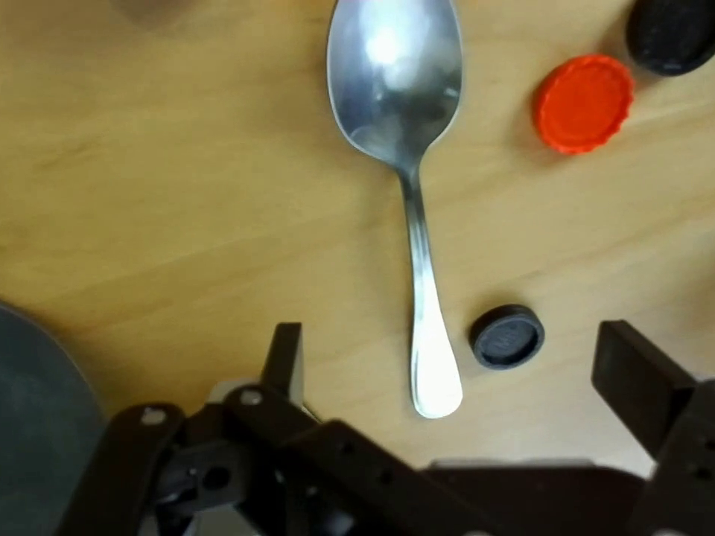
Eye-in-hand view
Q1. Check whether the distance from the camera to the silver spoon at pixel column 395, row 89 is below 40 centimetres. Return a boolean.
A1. true

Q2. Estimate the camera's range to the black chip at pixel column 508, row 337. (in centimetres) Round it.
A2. 23 centimetres

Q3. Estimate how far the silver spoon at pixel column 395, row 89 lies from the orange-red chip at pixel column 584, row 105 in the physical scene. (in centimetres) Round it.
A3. 6 centimetres

